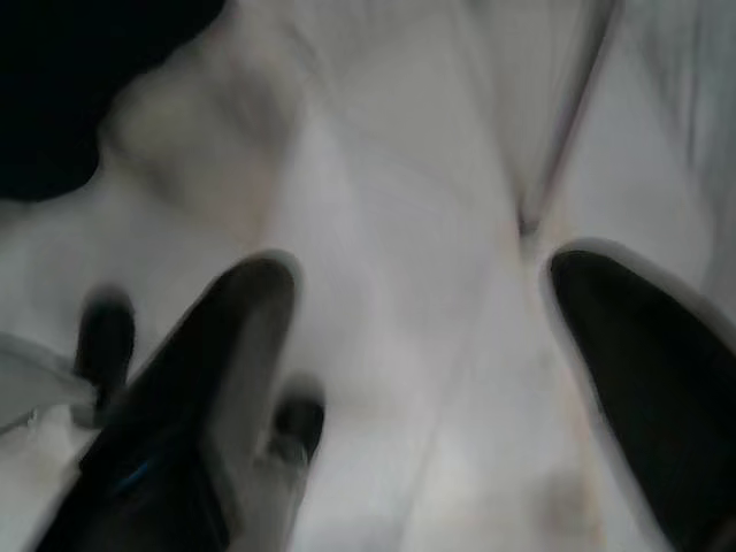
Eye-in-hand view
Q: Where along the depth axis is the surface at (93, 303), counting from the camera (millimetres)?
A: 636 millimetres
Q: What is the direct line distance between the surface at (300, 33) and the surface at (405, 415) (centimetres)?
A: 55.0 centimetres
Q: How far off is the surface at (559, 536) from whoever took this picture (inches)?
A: 26.1 inches
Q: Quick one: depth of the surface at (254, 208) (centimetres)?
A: 64.8 centimetres
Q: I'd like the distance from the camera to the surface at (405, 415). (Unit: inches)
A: 25.5 inches
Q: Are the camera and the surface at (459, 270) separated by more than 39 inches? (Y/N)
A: N
